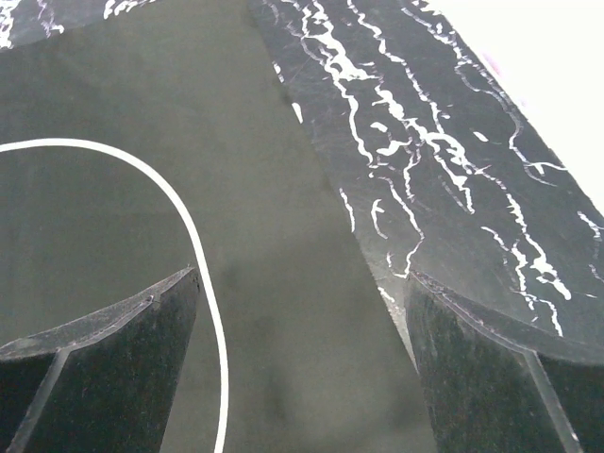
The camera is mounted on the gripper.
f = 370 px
From the camera, how far is the point at (368, 358)?
20.2 centimetres.

What is the distance between the camera and the point at (66, 113)?
30.3 centimetres.

How far away does the point at (584, 153) sit from the point where this was shot?
24.4 centimetres.

